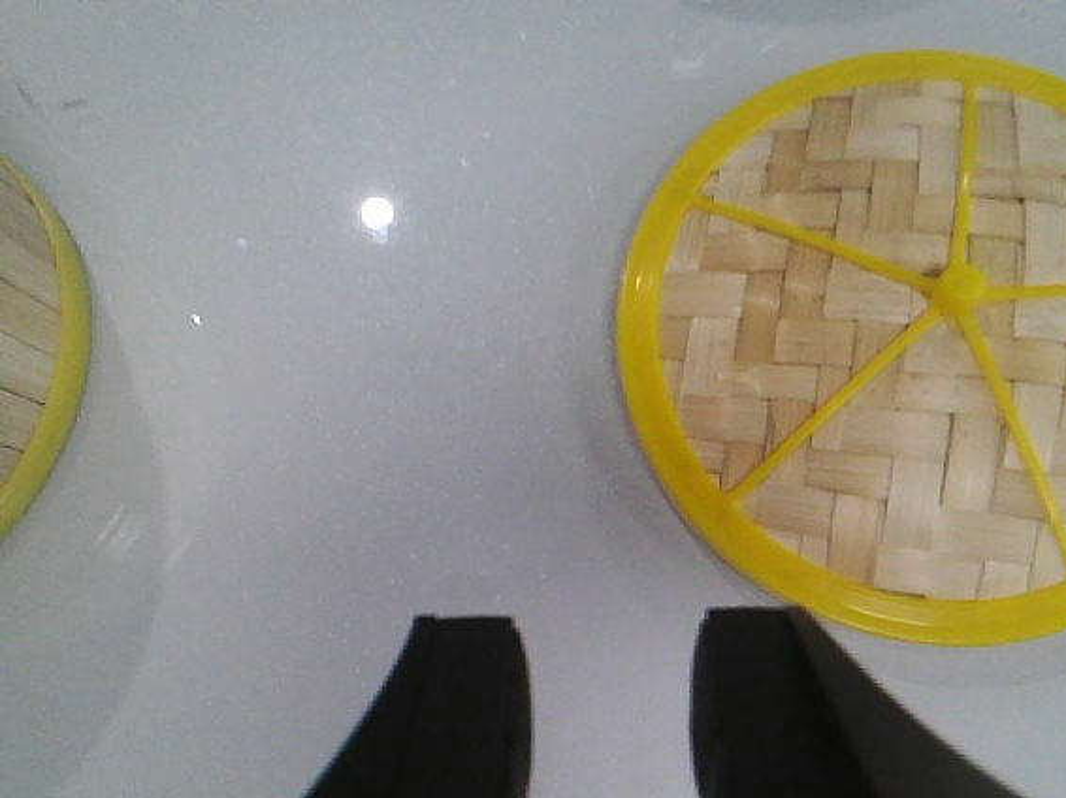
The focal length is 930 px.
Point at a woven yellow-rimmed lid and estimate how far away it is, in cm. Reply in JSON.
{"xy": [914, 292], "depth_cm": 31.0}
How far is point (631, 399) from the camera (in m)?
0.328
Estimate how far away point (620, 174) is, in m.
0.370
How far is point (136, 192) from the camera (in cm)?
37.8
